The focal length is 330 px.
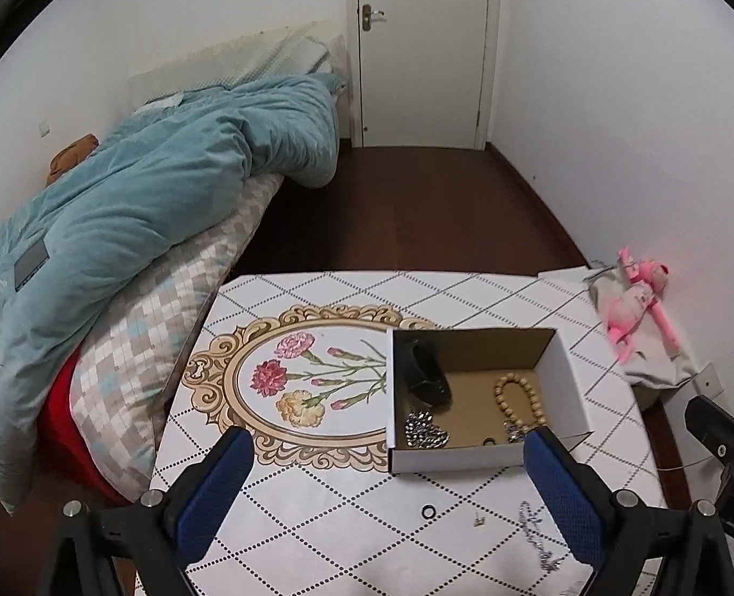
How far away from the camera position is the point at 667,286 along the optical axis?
0.620 m

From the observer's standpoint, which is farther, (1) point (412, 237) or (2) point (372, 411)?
(1) point (412, 237)

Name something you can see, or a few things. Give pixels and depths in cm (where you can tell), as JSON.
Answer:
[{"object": "black ring", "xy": [427, 512]}, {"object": "small ring", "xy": [488, 440]}, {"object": "black band", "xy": [427, 378]}, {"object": "blue duvet", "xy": [132, 198], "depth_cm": 39.2}, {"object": "wooden bead bracelet", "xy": [520, 397]}, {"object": "table", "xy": [329, 568], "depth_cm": 20.9}]

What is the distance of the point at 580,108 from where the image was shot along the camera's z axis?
936mm

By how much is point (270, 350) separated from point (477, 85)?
217.6 centimetres

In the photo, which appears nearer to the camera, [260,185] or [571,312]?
[571,312]

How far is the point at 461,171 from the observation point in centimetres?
181.0

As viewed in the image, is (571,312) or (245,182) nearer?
(571,312)

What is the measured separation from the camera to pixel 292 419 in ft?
1.037

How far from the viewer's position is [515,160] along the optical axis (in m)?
1.682

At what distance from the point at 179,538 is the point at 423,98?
7.561 ft

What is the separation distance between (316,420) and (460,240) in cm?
112.7

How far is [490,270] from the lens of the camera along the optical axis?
3.808 ft

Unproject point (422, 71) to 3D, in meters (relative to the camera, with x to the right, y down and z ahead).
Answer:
(0.324, -1.459, 1.721)

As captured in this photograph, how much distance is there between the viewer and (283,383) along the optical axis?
0.348 metres

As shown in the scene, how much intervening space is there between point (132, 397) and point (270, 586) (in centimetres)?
27.9

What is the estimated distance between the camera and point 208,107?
966mm

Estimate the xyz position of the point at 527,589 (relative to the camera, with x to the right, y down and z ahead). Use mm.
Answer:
(137, 250, 175)
